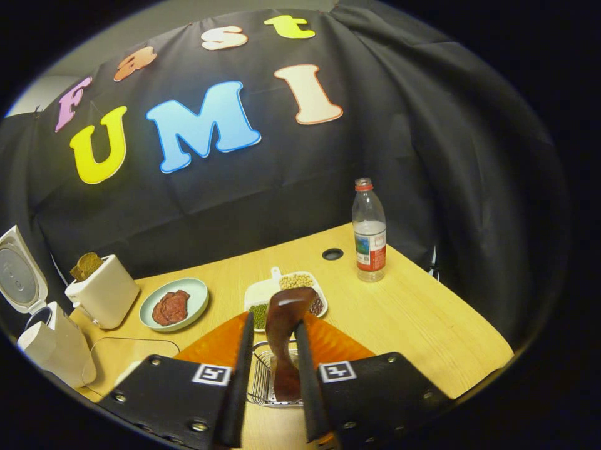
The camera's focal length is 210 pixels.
quick check: the spot at column 380, row 274 or the spot at column 313, row 90 closer to cam?
A: the spot at column 313, row 90 B: the spot at column 380, row 274
B
quick check: the spot at column 424, row 190 or the spot at column 431, row 153 closer to cam?
A: the spot at column 424, row 190 B: the spot at column 431, row 153
B
quick check: the spot at column 283, row 232 or the spot at column 201, row 177 closer to cam?
A: the spot at column 201, row 177 B: the spot at column 283, row 232
A
How far back from the lens is the spot at column 181, row 122?
A: 466 mm B: 322 mm
A
How much distance lies between the spot at column 283, row 232 and the spot at column 181, row 122, point to point?
A: 280 mm B: 147 mm C: 77 mm D: 533 mm
D
Estimate, in the real 3D scene, the distance from the spot at column 424, row 190 to the spot at column 431, row 153.
A: 255 mm B: 148 mm
B
Estimate how far the spot at column 201, row 177 lies from the spot at column 313, row 90 in the physical scene.
A: 1145 mm B: 492 mm C: 1747 mm D: 750 mm
B
